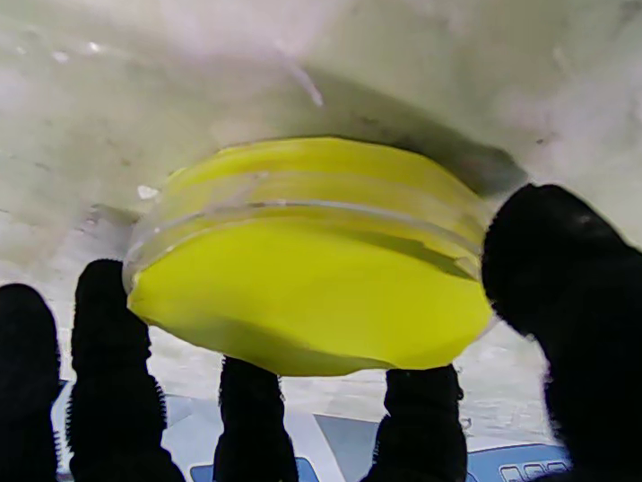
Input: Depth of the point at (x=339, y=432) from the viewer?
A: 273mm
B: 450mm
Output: B
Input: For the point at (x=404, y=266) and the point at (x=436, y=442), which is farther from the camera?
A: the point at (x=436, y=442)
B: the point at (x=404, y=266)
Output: A
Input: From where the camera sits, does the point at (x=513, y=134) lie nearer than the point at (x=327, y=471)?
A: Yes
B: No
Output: A
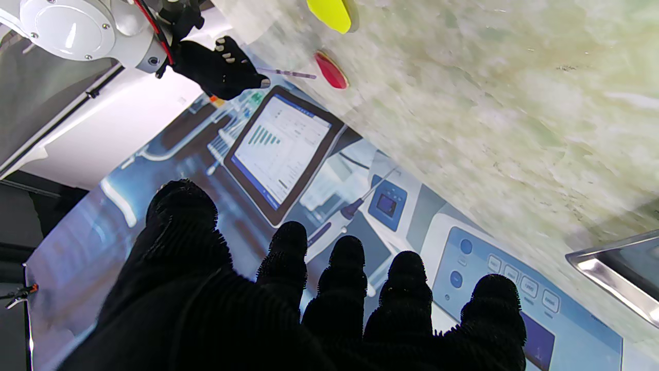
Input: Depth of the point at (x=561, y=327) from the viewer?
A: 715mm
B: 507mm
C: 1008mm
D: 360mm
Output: B
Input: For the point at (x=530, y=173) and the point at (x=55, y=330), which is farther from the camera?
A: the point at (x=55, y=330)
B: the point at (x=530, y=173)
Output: A
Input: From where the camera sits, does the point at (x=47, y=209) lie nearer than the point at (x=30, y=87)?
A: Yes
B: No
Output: B
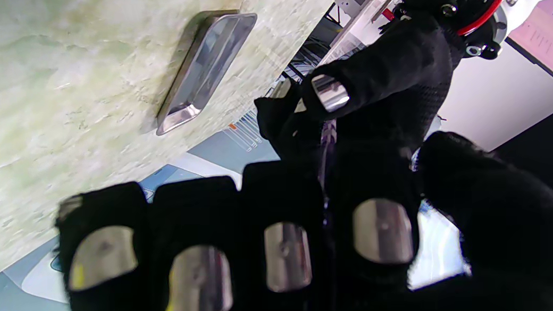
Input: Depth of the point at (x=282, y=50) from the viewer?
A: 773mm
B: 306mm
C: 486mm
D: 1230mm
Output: A
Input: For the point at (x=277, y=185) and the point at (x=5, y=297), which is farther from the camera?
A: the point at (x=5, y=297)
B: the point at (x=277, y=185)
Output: A
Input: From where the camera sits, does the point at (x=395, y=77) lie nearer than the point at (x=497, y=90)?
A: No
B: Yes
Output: B
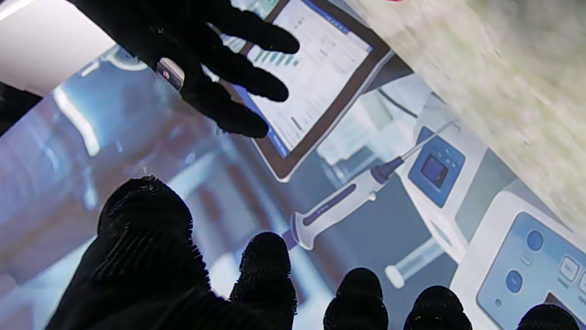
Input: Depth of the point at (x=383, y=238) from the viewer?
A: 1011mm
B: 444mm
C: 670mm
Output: C
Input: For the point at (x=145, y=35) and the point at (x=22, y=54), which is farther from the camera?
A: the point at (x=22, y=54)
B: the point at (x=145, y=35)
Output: A
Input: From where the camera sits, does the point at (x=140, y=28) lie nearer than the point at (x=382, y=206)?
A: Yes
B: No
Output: A
